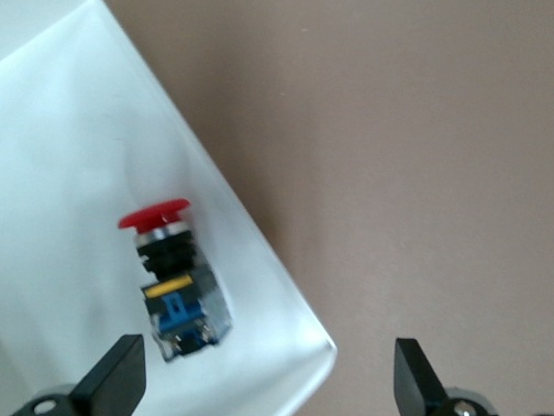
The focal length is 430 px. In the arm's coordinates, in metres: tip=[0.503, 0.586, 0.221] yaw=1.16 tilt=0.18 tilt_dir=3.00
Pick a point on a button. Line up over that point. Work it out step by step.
Button: at (174, 275)
Going straight down, the gripper lands at: (288, 305)
Error right in the picture: about -0.055 m
Error up in the picture: about 0.021 m
Picture right, in the arm's axes = (cos(yaw), sin(yaw)) = (cos(1.16), sin(1.16)) = (0.399, 0.917)
Picture up, in the arm's axes = (-sin(yaw), cos(yaw)) = (-0.917, 0.399)
Move = error right * picture right + error up * picture up = -0.055 * (0.399, 0.917) + 0.021 * (-0.917, 0.399) = (-0.041, -0.042) m
Goal = tip + move = (0.503, 0.586) + (-0.041, -0.042) = (0.462, 0.544) m
Length of the move = sqrt((-0.041)^2 + (-0.042)^2) = 0.059 m
Lined up before the move (within 0.02 m)? 0.059 >= 0.02, so no
